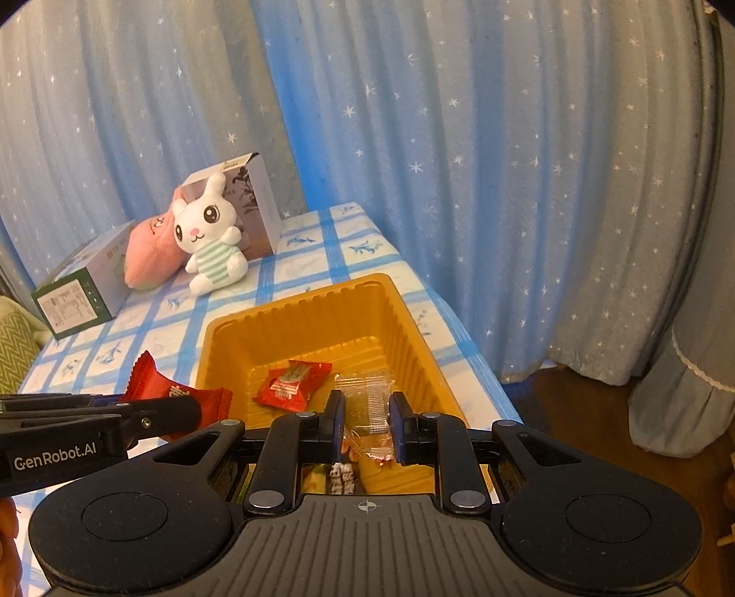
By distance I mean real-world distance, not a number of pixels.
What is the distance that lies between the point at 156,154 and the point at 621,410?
170.9cm

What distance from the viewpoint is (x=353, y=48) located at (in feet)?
1.822

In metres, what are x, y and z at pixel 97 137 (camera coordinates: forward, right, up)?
(0.643, -0.752, 0.508)

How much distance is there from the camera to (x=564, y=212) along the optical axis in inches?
30.13

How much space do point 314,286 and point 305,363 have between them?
0.581 ft

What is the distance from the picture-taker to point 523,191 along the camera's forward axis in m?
0.754

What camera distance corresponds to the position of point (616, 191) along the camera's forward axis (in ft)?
2.367

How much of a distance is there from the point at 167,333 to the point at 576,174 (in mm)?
950

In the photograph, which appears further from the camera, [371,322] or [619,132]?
[619,132]

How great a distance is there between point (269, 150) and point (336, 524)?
788 mm

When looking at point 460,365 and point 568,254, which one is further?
point 568,254

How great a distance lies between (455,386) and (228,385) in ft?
0.757

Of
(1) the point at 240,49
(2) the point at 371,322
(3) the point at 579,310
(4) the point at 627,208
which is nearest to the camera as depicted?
(2) the point at 371,322

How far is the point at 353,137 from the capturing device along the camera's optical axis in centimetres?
70.2

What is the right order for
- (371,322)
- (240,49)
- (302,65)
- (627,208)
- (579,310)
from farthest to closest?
(579,310) → (627,208) → (302,65) → (240,49) → (371,322)

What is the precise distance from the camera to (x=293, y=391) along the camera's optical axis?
31.8 cm

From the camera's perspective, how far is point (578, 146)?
2.126 ft

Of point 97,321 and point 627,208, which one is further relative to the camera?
point 627,208

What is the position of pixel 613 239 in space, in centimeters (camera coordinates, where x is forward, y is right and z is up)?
(80.6, 73.1, 23.2)

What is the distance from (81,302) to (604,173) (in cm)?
127.6

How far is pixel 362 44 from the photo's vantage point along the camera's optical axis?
0.533 metres

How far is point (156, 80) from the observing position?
0.593 meters

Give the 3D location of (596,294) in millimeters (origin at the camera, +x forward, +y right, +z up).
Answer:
(938, 749, 78)
